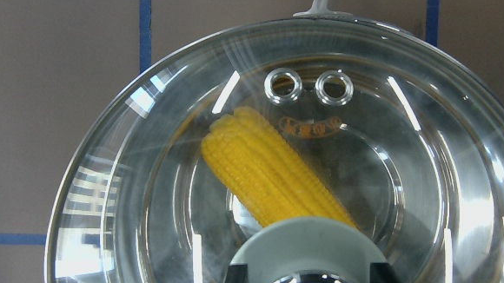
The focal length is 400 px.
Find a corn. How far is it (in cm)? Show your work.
Location: (268, 180)
Edges: (248, 209), (303, 159)
Size in pixels = sqrt((303 - 248)^2 + (209 - 159)^2) = 74 px
Physical size ≈ 4.7 cm
Depth = focal length * physical size / size in pixels = 400 * 4.7 / 74 = 25.4 cm
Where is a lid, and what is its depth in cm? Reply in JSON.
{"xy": [112, 216], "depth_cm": 22.0}
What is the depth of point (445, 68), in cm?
20.3
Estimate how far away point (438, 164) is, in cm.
25.8
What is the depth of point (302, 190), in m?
0.25
